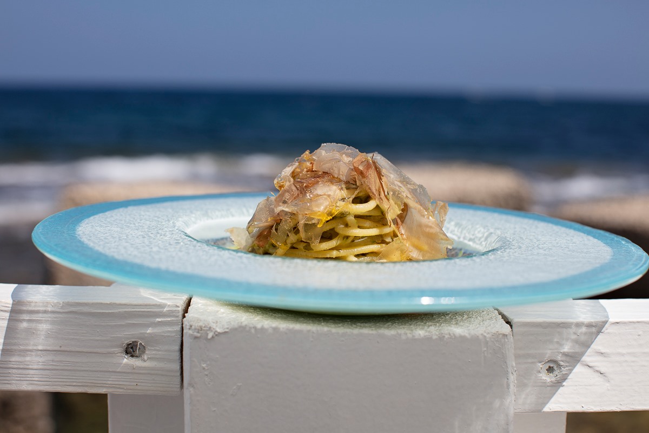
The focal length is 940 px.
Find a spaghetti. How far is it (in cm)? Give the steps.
Position in the image: (345, 211)
Edge pixels: (230, 229), (444, 215)
Apparent size = sqrt((444 - 230)**2 + (229 - 215)**2) = 214 px
Real size ~ 10.5 cm
Depth = focal length * real size / apparent size = 940 * 10.5 / 214 = 46.1 cm
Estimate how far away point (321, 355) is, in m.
0.407
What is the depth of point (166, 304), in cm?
42.4
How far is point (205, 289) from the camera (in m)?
0.388
